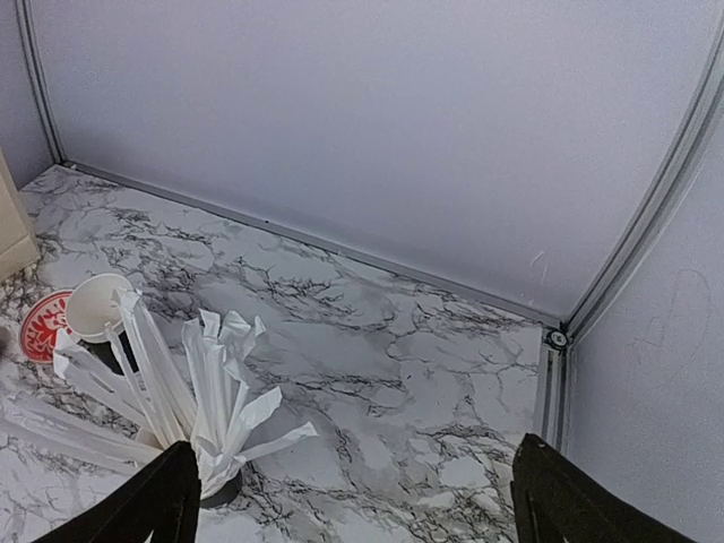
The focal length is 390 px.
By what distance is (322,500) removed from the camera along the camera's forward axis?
0.345 m

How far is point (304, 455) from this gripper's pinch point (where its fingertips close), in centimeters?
32.5

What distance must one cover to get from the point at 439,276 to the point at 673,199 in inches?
14.46

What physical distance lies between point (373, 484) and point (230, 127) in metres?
0.537

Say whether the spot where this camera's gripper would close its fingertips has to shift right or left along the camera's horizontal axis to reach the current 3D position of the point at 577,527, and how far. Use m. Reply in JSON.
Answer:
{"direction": "right", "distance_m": 0.045}

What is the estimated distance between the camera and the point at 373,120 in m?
0.484

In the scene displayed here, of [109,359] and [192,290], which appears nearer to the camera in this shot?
[109,359]

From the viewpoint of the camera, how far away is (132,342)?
0.752ft

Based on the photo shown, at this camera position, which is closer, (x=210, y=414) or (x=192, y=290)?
(x=210, y=414)

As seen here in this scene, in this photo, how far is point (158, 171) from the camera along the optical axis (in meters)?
0.690

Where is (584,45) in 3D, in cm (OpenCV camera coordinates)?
(25.3, -24.3, 32.5)

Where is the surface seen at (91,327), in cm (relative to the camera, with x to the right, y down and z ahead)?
(-29.2, 6.5, 36.5)

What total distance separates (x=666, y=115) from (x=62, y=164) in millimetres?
1183

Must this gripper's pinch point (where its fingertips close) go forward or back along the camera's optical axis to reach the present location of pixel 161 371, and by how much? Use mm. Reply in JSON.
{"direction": "forward", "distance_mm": 150}

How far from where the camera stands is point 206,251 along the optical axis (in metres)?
0.582

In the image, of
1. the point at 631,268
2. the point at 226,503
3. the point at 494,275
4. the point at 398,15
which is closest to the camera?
the point at 226,503

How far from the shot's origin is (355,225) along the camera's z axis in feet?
1.981

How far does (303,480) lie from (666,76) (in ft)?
1.947

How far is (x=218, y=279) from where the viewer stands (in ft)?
1.788

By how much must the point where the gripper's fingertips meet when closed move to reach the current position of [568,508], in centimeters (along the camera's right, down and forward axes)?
(4.5, -0.1, -3.0)

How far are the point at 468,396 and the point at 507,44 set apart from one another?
0.415 m

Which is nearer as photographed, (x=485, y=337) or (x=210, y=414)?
(x=210, y=414)

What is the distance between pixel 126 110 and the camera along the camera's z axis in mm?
619

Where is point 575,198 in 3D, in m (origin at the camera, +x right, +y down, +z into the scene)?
(0.286, -0.091, 0.441)

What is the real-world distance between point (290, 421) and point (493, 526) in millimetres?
252

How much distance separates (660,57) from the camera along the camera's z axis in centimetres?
29.1

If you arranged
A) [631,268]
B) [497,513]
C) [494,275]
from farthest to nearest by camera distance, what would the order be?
[494,275], [631,268], [497,513]
